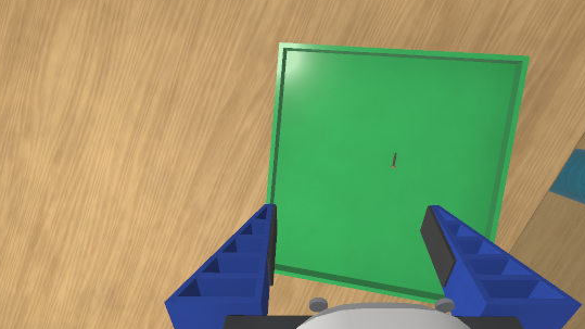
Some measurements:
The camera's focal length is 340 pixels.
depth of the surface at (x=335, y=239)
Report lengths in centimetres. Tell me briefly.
Close to 40.8 cm.

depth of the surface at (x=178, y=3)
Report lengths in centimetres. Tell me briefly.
Close to 42.7 cm.

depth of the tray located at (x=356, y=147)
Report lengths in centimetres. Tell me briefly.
Close to 39.1 cm.

